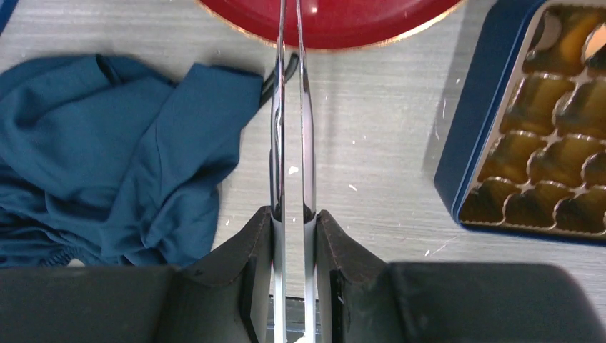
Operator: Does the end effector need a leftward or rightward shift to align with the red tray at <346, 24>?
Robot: right
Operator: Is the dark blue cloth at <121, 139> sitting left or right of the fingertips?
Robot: left
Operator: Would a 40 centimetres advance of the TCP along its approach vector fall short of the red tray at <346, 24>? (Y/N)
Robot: N
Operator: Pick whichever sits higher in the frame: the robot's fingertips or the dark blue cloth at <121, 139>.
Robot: the dark blue cloth at <121, 139>
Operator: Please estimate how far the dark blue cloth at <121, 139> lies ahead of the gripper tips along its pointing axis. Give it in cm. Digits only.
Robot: 12.3
